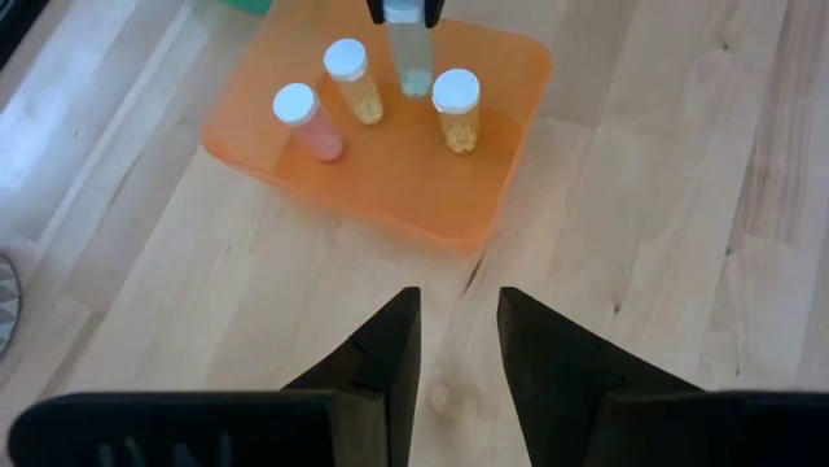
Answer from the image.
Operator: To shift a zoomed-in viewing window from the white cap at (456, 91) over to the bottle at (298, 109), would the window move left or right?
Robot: left
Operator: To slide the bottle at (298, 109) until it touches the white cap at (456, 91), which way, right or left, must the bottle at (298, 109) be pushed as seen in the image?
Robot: right
